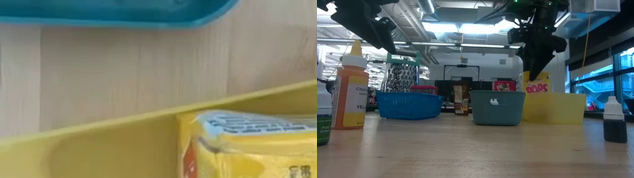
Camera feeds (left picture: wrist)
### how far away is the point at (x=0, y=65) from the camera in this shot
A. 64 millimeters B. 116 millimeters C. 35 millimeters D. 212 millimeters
D.

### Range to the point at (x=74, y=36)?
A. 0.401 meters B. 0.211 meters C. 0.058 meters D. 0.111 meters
B.

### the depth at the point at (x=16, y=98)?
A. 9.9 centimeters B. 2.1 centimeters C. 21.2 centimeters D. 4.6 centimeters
C.

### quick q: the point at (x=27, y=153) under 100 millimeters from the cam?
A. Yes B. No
B.

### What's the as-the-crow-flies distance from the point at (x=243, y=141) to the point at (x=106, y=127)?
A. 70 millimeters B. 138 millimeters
B.

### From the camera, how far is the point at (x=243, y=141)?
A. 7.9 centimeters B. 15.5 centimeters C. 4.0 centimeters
A.

